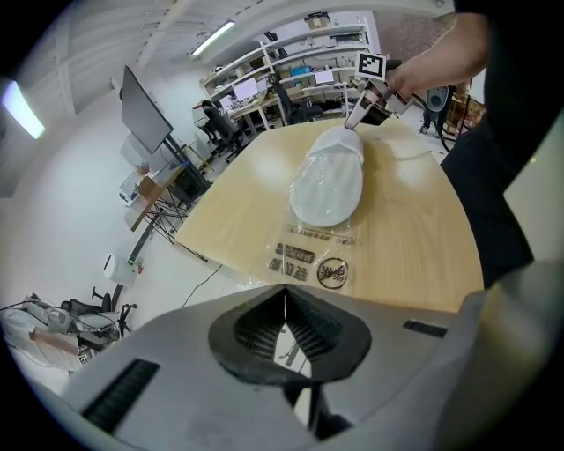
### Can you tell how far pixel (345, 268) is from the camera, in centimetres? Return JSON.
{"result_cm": 14.9}

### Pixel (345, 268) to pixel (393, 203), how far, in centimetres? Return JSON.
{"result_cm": 12.9}

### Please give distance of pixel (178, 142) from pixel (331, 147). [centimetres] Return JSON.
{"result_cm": 338.7}

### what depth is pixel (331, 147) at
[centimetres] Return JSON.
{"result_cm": 23.6}

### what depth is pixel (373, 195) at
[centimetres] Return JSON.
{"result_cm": 19.3}

